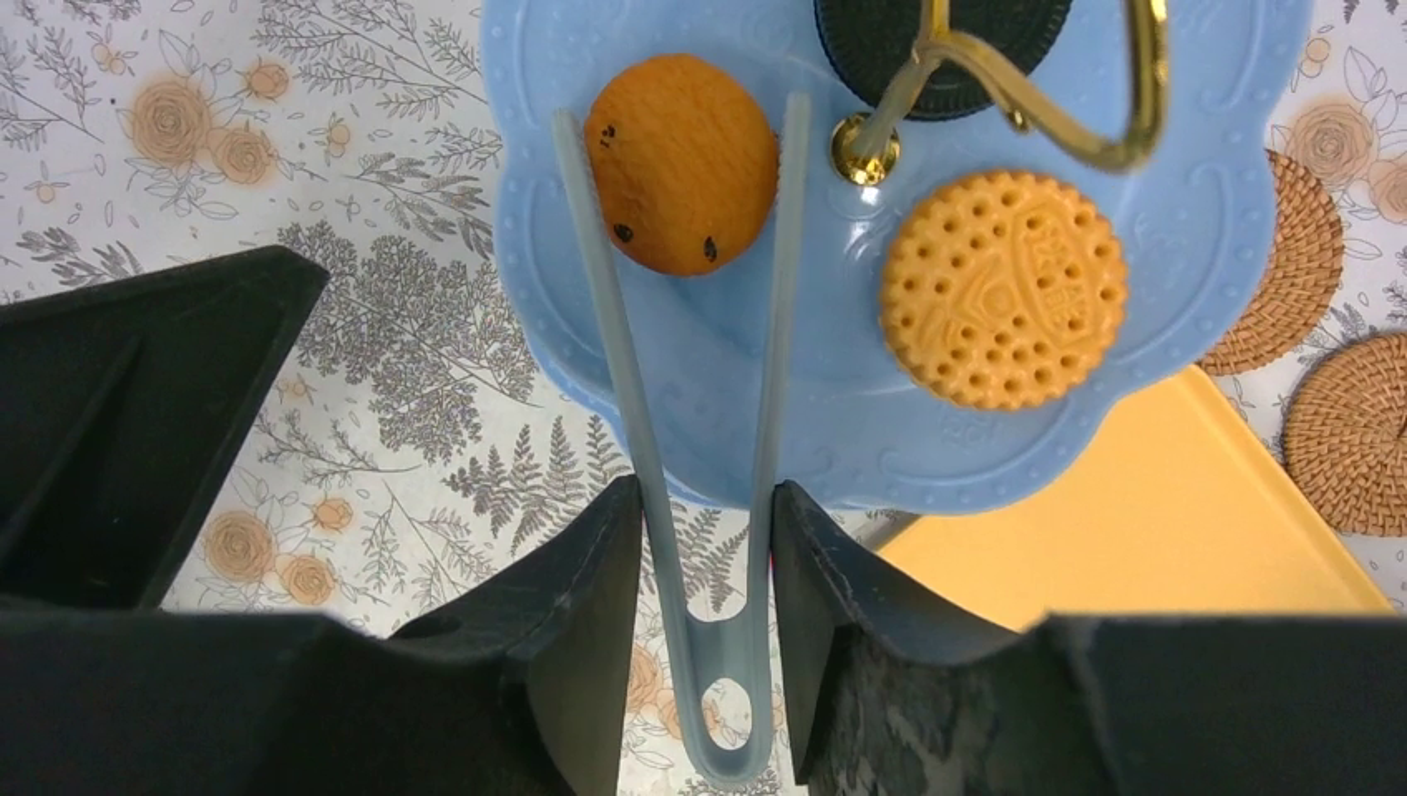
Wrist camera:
Is the breadth of the orange biscuit located at [1004, 291] smaller than 110 millimeters? Return a boolean. Answer: True
So how far is the orange biscuit located at [1004, 291] from the smooth yellow tray located at [1175, 526]? Answer: 284 millimeters.
Between the orange biscuit located at [1004, 291] and the smooth yellow tray, which is at greater depth? Answer: The smooth yellow tray.
